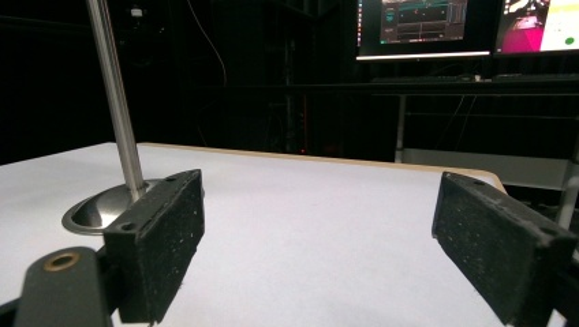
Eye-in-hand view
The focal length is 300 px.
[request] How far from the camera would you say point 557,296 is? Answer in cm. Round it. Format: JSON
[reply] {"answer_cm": 6}
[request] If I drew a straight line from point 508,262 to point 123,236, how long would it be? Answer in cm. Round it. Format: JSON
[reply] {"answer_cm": 9}
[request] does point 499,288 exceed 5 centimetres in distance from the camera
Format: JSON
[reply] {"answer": true}
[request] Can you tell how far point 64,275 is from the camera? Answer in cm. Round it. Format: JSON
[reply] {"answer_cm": 5}
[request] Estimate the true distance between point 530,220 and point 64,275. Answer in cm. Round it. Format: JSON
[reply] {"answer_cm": 10}
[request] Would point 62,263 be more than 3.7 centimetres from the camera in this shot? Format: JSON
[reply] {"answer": true}
